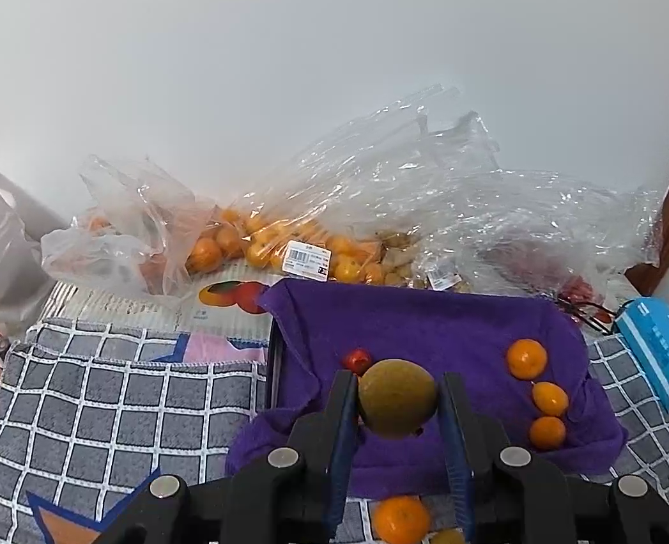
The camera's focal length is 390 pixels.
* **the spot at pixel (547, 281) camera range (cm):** 43.5
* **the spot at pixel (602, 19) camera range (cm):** 35.6
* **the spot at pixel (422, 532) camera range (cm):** 22.6
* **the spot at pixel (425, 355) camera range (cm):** 38.5
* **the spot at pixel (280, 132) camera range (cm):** 45.8
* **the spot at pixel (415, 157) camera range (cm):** 43.7
